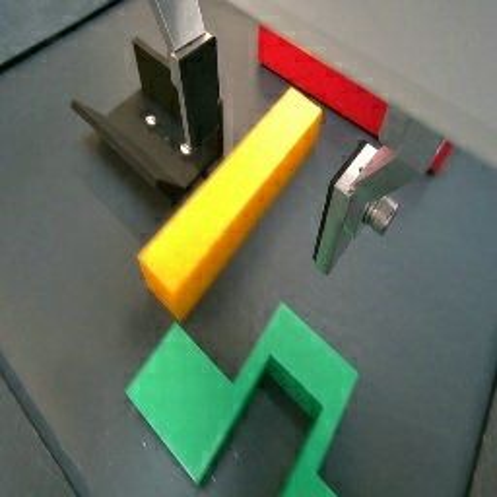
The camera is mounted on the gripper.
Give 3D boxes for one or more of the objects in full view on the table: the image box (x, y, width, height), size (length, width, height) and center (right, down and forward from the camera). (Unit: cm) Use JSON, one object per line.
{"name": "yellow rectangular block", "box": [138, 89, 184, 231], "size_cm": [19.7, 4.1, 3.7], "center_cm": [-0.5, -3.6, 26.9]}

